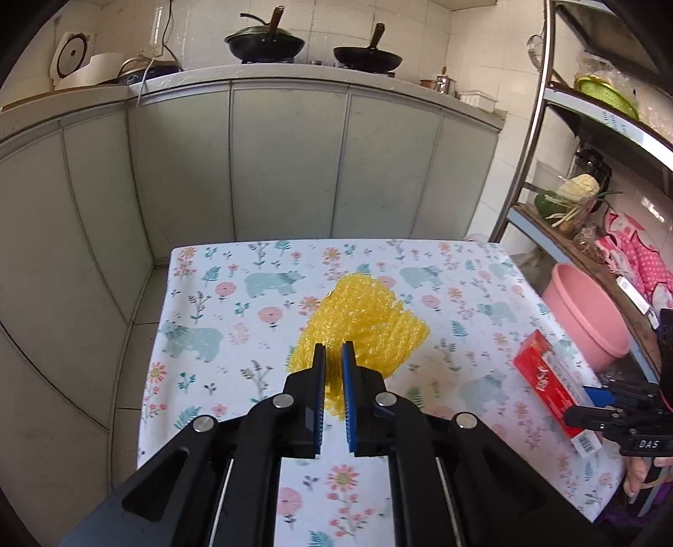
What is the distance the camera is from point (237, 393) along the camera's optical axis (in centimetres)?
17.8

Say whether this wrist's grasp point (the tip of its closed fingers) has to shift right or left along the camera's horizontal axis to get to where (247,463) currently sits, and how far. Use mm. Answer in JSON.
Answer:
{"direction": "left", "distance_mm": 21}

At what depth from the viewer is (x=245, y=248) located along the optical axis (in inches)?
11.69

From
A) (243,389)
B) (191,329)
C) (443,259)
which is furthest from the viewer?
(443,259)

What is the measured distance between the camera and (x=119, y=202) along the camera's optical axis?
0.584 metres

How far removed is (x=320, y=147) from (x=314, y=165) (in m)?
0.070

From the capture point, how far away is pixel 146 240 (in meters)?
0.822

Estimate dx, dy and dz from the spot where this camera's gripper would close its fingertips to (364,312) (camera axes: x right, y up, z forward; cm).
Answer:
(1.7, 2.0, 1.2)

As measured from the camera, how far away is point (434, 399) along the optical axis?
194mm

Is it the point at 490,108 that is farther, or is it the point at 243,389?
the point at 490,108

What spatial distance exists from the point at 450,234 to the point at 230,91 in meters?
1.202

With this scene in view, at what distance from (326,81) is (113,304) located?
3.158 ft

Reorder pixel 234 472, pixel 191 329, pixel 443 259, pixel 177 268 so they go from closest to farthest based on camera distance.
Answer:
pixel 234 472 < pixel 191 329 < pixel 177 268 < pixel 443 259

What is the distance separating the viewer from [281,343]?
0.220 m

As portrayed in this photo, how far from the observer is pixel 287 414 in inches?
2.76

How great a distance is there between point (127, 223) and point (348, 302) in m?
0.898

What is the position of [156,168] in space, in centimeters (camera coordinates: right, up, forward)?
(-61.6, 40.6, 67.1)

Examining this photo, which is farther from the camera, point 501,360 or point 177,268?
point 177,268

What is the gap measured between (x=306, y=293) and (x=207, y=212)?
78.2 cm

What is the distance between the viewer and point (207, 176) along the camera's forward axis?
76.4cm

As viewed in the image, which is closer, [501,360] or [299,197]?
[501,360]

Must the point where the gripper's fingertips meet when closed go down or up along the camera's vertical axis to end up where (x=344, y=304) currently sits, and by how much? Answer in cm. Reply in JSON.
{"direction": "up", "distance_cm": 2.5}

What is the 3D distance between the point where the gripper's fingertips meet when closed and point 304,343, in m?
0.019

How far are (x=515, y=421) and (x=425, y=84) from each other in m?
1.561

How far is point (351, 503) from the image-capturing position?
12.5 cm

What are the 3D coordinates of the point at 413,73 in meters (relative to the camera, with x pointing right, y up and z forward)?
(0.464, 1.253, 1.087)

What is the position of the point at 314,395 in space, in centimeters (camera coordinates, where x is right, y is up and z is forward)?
(-0.7, -3.6, 8.0)
